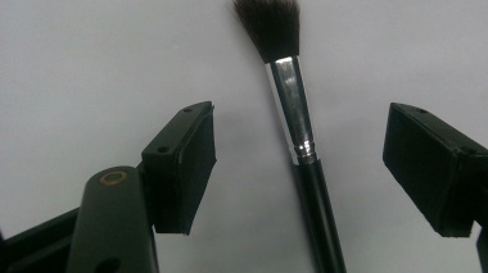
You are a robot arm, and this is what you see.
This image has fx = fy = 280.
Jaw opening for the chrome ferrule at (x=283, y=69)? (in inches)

0.5 in

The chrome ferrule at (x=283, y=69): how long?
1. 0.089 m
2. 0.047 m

2

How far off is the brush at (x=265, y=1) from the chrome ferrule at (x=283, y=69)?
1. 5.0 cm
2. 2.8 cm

2

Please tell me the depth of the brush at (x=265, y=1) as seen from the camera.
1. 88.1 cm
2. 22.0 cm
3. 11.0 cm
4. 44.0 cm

3

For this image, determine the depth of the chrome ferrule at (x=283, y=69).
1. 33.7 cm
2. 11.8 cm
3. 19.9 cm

2

